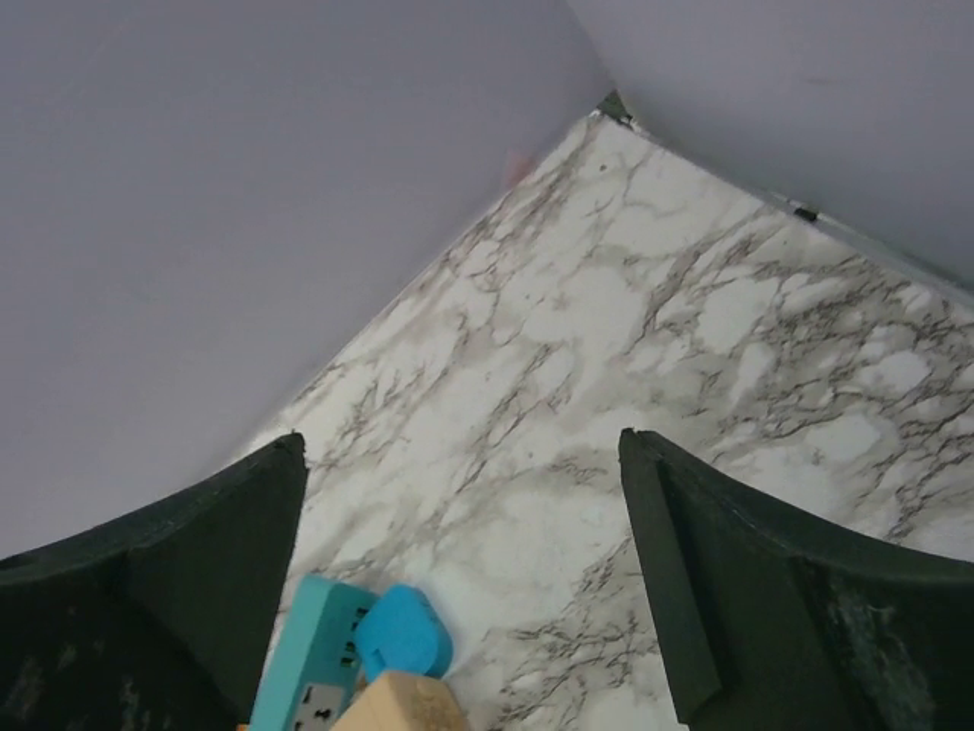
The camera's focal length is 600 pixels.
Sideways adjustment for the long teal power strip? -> left: 10.8 cm
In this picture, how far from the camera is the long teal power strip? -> 36.3 cm
